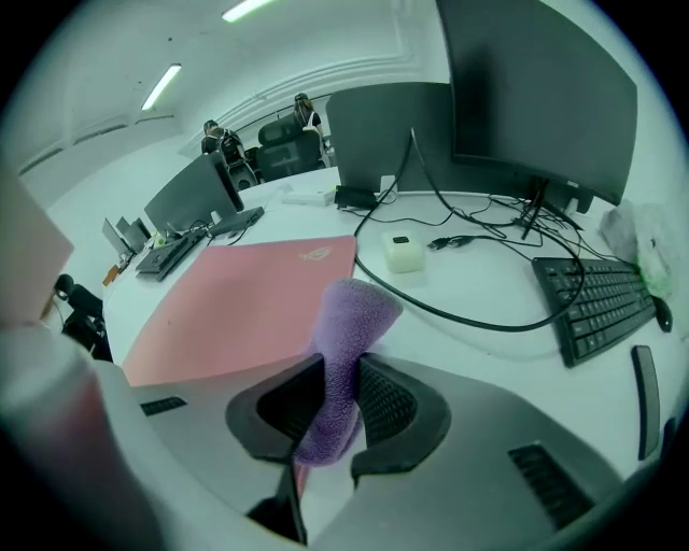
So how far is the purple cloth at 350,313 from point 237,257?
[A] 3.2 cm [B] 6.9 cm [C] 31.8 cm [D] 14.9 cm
[C] 31.8 cm
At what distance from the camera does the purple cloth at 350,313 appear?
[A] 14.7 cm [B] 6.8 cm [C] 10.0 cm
[C] 10.0 cm
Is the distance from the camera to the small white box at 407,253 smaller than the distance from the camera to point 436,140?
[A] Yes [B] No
[A] Yes
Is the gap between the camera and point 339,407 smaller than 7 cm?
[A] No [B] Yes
[A] No
